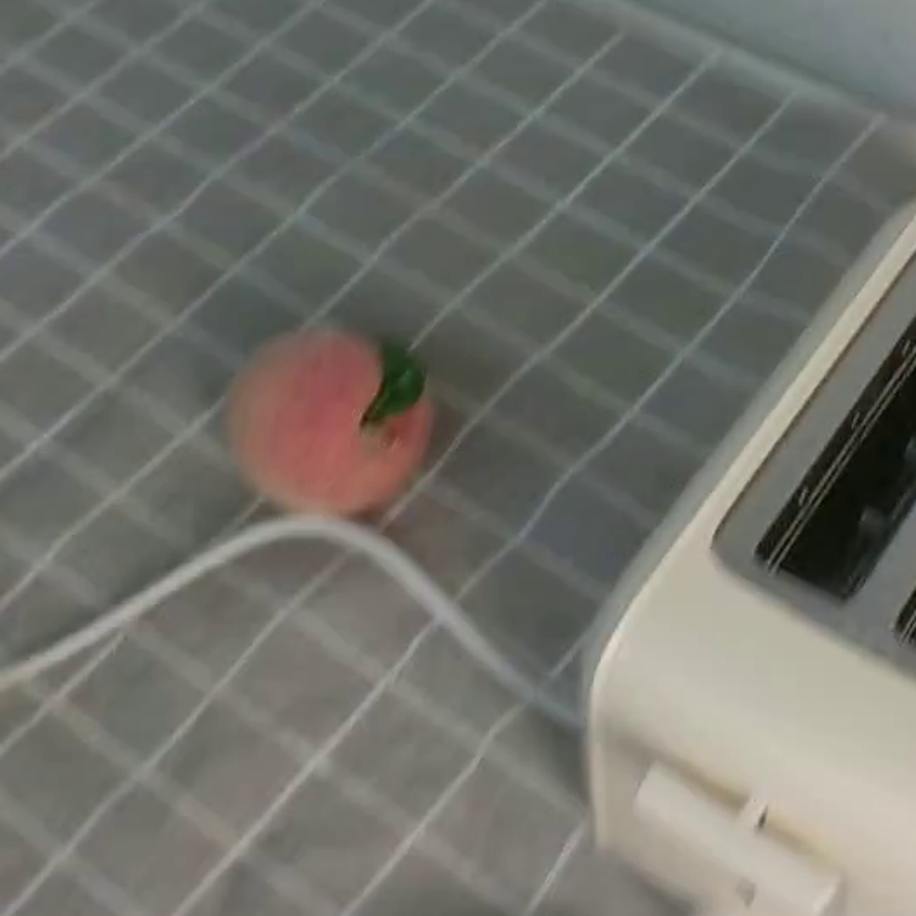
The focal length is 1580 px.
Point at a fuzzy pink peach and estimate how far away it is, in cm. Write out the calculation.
Position in the image: (330, 462)
Endpoints: (229, 423), (431, 423)
Size in pixels = 431 - 229 = 202 px
Actual size ≈ 7.6 cm
Distance from the camera = focal length * actual size / size in pixels = 1580 * 7.6 / 202 = 59.4 cm
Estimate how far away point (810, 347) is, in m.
0.46
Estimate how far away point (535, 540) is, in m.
0.62
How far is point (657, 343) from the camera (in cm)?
67.1
